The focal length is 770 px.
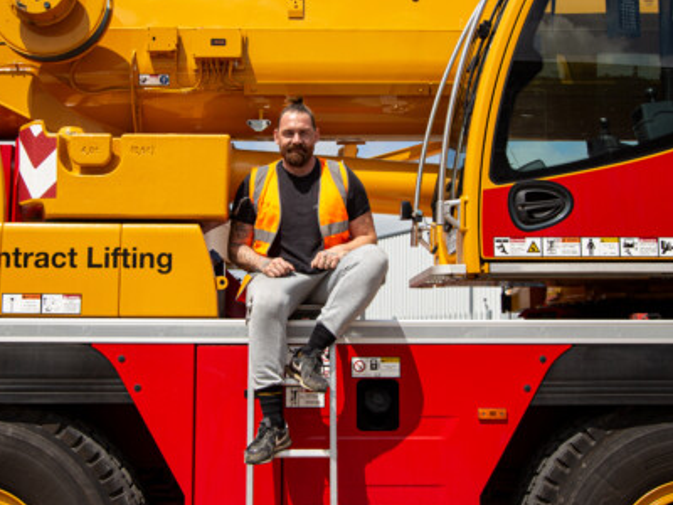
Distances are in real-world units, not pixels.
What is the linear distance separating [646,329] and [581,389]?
413 mm

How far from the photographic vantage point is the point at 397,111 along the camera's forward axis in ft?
15.4

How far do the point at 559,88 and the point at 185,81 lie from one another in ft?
6.84

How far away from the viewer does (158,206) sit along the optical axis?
3.66 metres

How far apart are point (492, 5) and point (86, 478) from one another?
3259 mm

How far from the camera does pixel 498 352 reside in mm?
3622

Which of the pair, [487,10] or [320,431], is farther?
[487,10]

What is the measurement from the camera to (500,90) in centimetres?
362

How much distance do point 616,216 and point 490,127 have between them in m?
0.69

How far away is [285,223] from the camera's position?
12.5ft

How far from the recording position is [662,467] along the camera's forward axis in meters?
3.56

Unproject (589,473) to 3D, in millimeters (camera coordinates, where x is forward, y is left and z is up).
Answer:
(3554, -1134, -994)

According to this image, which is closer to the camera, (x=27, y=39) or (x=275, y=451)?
(x=275, y=451)

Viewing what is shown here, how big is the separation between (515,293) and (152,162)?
9.05 ft

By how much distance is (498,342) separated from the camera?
3615mm

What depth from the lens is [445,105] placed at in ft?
15.4

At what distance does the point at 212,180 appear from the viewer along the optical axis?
12.1 ft

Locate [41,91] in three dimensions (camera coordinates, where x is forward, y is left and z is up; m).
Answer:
(4.41, 1.73, 0.94)

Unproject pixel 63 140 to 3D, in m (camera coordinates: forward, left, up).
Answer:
(3.68, 1.33, 0.55)

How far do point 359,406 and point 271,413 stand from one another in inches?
18.3

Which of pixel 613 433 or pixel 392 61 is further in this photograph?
pixel 392 61
